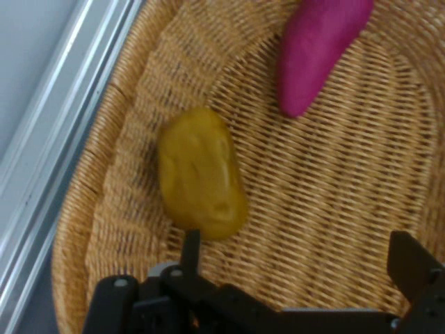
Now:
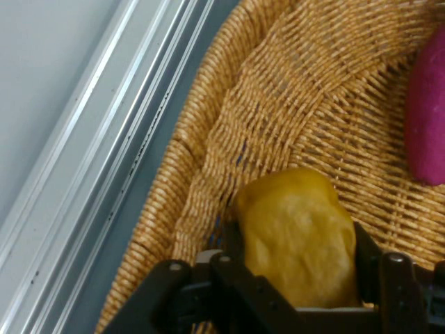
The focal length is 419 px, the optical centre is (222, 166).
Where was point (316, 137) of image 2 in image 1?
[222, 86]
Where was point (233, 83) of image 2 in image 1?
[155, 46]
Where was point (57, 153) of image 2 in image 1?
[41, 104]
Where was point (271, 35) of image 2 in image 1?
[182, 12]
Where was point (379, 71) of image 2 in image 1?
[268, 38]
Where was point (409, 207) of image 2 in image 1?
[281, 133]
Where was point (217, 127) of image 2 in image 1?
[144, 78]
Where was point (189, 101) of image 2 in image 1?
[120, 59]
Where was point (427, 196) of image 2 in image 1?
[292, 125]
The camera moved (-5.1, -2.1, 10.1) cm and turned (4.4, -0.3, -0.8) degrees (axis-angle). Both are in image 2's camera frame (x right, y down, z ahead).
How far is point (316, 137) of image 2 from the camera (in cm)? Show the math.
Match in image 1: (222, 86)
Lens distortion: small
Corrected for the turn = (222, 86) rotated by (-4.4, 0.3, 0.8) degrees = (225, 119)
Disparity in x = 225 - 316 = -91 px
Pixels from centre = 225 - 222 = 3 px
Depth = (focal length · move right - pixels from centre · move ahead) / disparity = (419 · (-5.1) - 3 · 10.1) / (-91) = (-2136.9 - 30.3) / (-91) = -2167.2 / (-91) = 23.8 cm
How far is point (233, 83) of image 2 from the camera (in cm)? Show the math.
Match in image 1: (155, 46)
Lens distortion: small
Corrected for the turn = (155, 46) rotated by (-4.4, 0.3, 0.8) degrees = (160, 79)
Disparity in x = 160 - 233 = -73 px
Pixels from centre = 160 - 222 = -62 px
Depth = (focal length · move right - pixels from centre · move ahead) / disparity = (419 · (-5.1) - (-62) · 10.1) / (-73) = (-2136.9 - (-626.2)) / (-73) = -1510.7 / (-73) = 20.7 cm
